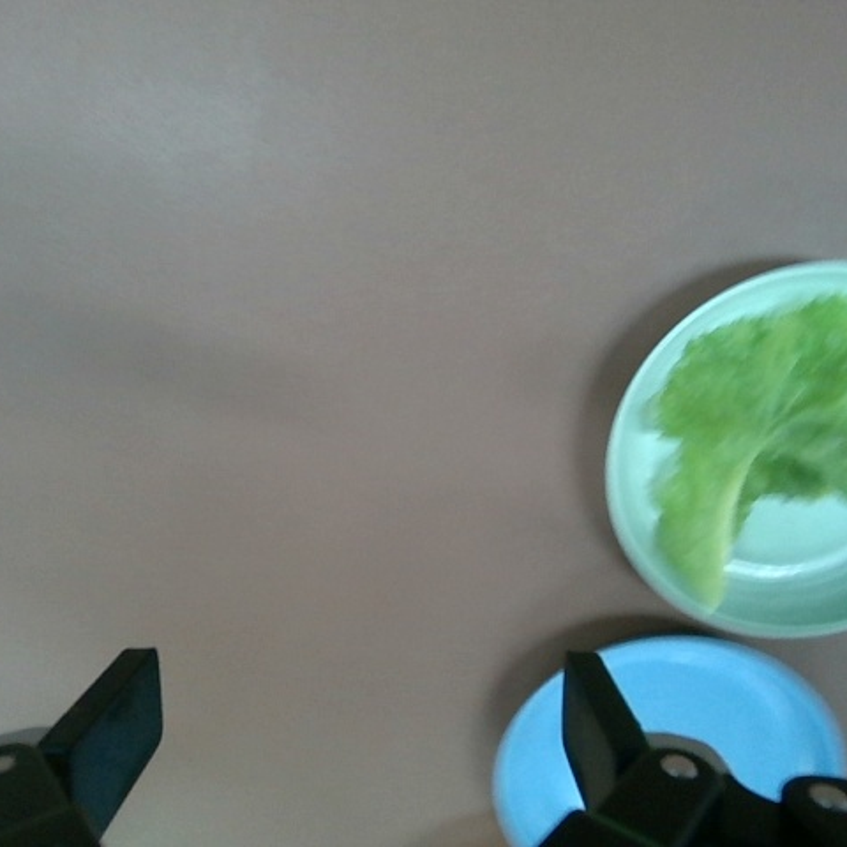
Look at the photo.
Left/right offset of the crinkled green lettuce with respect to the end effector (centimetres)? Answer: Right by 21.4 cm.
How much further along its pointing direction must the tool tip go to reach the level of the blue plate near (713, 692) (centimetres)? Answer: Around 23.3 cm.
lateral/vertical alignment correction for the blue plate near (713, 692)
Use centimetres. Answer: Right by 19.5 cm; down by 11.5 cm.
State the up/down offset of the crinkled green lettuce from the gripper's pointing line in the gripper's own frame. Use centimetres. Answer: Up by 5.9 cm.
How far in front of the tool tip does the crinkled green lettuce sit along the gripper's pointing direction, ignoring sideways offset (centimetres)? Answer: Around 19.2 cm.
